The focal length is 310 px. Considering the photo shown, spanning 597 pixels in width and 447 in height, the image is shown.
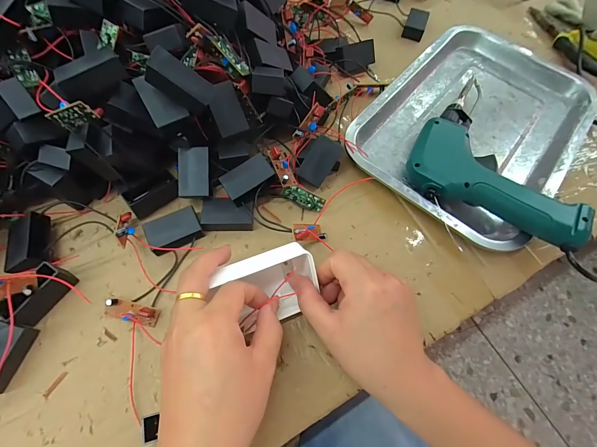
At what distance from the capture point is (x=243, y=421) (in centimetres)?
17.8

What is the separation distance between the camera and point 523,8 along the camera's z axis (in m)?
0.49

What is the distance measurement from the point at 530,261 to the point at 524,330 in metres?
1.00

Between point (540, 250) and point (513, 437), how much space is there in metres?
0.17

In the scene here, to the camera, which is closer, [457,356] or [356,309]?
[356,309]

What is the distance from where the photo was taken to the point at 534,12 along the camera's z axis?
48.2 centimetres

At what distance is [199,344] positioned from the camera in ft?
0.59

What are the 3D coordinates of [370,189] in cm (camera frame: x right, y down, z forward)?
(7.8, -3.6, 33.0)

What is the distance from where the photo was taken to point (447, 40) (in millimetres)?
417

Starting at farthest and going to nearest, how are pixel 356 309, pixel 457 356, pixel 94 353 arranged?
1. pixel 457 356
2. pixel 94 353
3. pixel 356 309

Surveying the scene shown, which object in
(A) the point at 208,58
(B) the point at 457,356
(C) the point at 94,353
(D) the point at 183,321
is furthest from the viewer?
(B) the point at 457,356

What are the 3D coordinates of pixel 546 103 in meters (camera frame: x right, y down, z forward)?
(0.324, -0.157, 0.399)

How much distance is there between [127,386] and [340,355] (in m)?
0.17

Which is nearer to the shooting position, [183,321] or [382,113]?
[183,321]

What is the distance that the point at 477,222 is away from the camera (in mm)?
318

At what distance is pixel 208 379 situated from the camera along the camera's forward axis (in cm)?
17.1

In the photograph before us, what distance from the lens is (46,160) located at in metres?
0.26

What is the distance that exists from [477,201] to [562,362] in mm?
1143

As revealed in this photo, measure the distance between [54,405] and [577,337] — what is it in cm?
147.6

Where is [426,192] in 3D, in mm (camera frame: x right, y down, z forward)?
(129, -31, 307)

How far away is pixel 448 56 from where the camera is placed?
0.43 meters

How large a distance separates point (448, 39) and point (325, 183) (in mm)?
290

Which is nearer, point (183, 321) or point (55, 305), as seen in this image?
point (183, 321)
